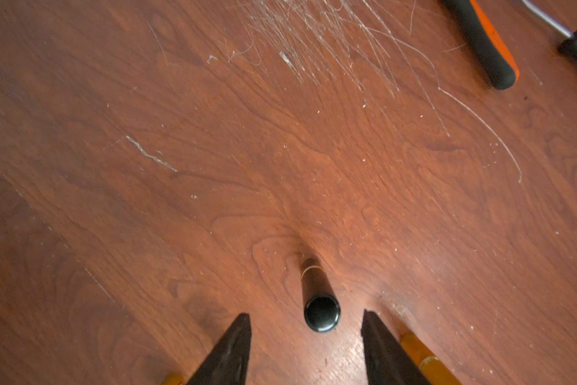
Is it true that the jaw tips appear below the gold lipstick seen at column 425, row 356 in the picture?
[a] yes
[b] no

b

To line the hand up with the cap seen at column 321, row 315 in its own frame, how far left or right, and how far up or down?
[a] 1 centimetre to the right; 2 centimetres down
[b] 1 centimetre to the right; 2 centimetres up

a

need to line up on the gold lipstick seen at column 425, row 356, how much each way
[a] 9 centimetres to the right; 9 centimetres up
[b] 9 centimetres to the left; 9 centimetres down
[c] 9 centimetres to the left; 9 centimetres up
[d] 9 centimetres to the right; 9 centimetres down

d

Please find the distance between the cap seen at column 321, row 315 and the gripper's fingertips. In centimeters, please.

3 centimetres

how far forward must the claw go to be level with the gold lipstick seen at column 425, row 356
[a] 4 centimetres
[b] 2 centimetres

a

